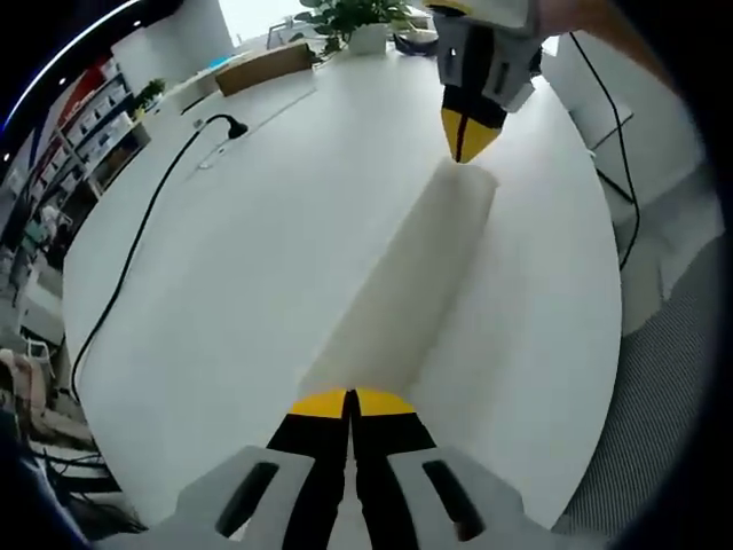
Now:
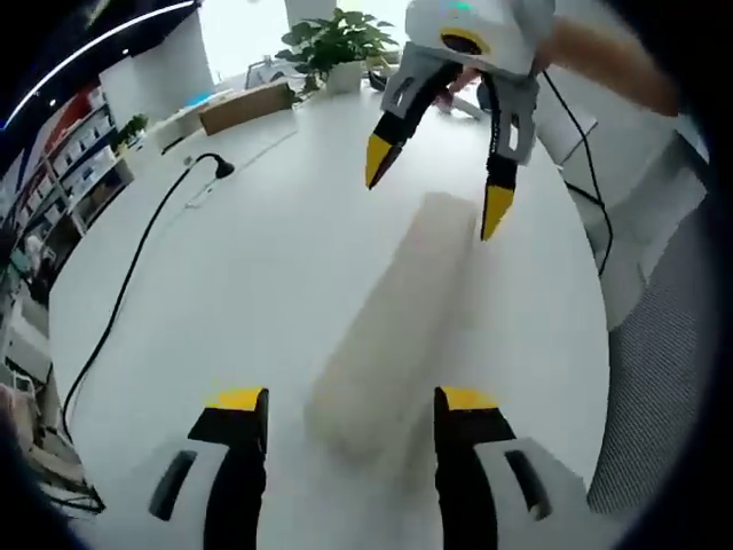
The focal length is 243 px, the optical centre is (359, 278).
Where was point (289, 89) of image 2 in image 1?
[308, 50]
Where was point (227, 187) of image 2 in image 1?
[240, 148]
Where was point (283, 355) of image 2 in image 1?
[282, 326]
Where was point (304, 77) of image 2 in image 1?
[325, 38]
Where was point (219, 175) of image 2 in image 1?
[232, 136]
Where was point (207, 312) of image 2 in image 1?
[212, 278]
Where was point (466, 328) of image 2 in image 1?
[474, 314]
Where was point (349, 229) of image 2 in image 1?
[362, 196]
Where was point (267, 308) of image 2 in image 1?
[270, 276]
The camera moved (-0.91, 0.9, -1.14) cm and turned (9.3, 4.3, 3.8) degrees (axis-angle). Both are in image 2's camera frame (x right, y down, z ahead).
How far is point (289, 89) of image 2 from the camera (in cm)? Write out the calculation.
Same point in image 1: (308, 50)
Lens distortion: too large to triangulate
Estimated depth ≈ 56.2 cm
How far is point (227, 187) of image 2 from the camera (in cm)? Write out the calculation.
Same point in image 1: (240, 148)
Lens distortion: too large to triangulate
Estimated depth ≈ 33.2 cm
